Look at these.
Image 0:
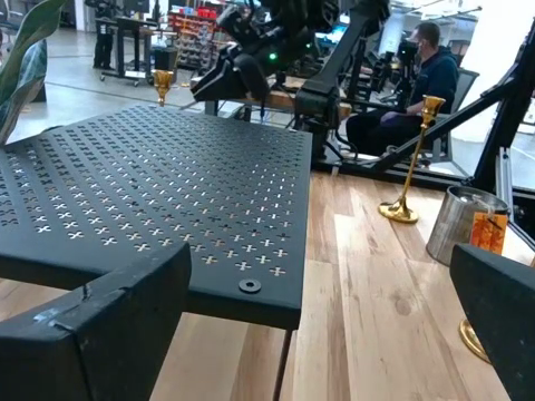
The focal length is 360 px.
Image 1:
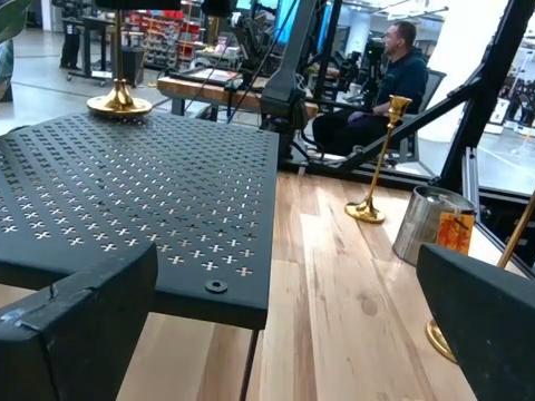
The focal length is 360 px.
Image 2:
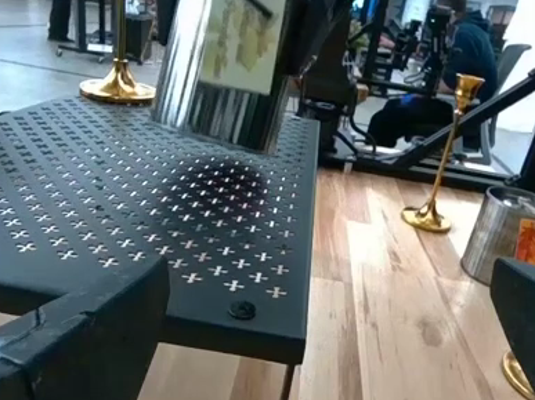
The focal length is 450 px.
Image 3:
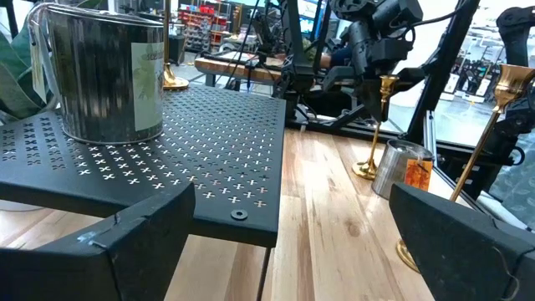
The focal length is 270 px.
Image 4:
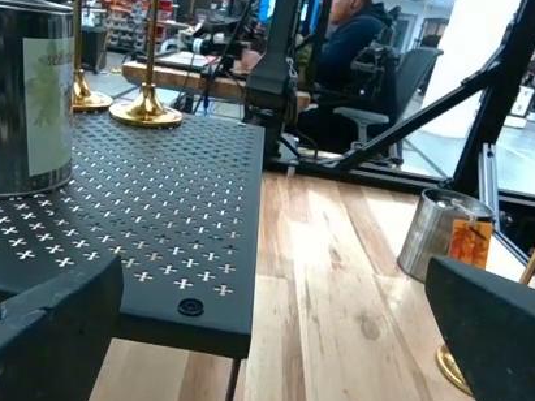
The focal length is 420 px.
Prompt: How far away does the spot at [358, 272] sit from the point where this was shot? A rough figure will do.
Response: 480 millimetres

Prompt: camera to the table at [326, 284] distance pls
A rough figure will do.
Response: 443 millimetres

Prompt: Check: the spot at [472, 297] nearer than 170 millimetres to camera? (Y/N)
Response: Y

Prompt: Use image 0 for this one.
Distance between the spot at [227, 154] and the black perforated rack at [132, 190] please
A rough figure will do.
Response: 109 millimetres

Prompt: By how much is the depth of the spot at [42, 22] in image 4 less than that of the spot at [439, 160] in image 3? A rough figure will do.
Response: 597 millimetres

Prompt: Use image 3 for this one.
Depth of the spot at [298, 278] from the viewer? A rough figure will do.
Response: 291 millimetres

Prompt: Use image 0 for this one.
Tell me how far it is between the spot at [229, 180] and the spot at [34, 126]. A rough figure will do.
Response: 2973 millimetres

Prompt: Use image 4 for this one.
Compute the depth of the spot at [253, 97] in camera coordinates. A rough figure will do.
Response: 712 millimetres

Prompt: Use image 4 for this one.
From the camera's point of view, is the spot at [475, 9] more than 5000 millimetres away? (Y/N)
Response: N

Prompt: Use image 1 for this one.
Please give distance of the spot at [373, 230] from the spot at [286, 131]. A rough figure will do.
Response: 274 millimetres

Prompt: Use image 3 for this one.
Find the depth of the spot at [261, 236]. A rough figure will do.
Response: 146 millimetres

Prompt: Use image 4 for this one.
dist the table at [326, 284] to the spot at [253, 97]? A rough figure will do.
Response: 385 millimetres

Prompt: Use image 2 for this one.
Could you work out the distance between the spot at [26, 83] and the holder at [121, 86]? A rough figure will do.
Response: 3591 millimetres

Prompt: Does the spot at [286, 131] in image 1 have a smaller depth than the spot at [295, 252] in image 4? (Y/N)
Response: N

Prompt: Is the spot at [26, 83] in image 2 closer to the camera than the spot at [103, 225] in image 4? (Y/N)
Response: N

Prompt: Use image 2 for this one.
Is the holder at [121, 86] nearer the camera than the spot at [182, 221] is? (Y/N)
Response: N

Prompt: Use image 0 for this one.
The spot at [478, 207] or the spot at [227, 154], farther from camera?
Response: The spot at [478, 207]

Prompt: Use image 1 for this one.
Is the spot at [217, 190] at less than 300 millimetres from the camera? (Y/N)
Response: Y

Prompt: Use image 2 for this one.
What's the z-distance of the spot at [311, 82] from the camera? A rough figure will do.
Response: 686 millimetres

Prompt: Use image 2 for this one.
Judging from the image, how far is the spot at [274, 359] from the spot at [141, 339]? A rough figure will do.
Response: 65 millimetres

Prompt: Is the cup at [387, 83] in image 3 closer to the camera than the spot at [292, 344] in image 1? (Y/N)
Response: N

